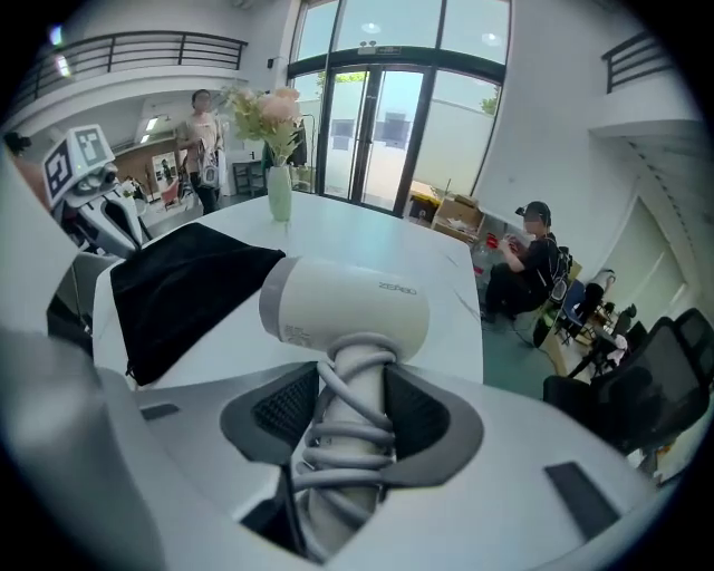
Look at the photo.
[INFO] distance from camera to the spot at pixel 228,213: 40.5 centimeters
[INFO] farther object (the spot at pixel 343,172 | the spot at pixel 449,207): The spot at pixel 343,172
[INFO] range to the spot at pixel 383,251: 33.0 centimeters
